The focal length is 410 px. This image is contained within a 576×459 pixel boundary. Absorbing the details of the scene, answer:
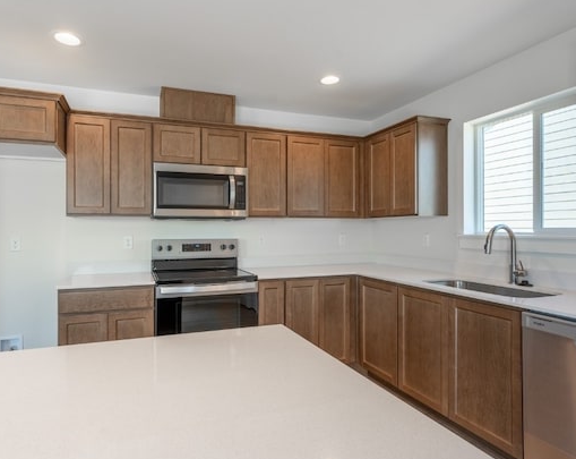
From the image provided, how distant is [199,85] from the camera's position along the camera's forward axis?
332 cm

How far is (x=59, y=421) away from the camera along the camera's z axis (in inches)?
32.0

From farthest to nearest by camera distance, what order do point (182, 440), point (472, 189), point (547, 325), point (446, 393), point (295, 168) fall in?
point (295, 168) > point (472, 189) > point (446, 393) > point (547, 325) > point (182, 440)

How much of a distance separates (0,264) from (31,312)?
42 cm

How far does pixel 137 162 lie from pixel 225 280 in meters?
1.14

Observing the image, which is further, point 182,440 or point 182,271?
point 182,271

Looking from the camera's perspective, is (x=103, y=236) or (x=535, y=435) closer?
(x=535, y=435)

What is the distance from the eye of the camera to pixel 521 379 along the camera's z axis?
192cm

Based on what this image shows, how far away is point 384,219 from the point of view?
4.09 metres

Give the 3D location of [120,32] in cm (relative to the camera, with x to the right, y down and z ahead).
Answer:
(-94, -111, 243)

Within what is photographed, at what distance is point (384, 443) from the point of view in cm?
68

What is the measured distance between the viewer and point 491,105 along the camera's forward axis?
2817mm

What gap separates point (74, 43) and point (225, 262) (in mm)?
1946

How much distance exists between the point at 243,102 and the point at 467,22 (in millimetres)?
2047

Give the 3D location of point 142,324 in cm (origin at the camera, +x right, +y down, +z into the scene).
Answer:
(-99, 65, 287)

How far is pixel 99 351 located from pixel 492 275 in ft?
8.18

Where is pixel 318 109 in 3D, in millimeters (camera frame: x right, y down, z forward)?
(294, -1129, 3908)

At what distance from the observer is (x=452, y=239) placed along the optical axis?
317 centimetres

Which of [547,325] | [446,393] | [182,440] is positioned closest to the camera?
[182,440]

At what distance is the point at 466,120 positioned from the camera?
3.04 meters

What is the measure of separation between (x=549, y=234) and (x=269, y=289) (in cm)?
196

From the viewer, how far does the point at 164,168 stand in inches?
129

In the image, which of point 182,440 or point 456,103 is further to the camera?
point 456,103
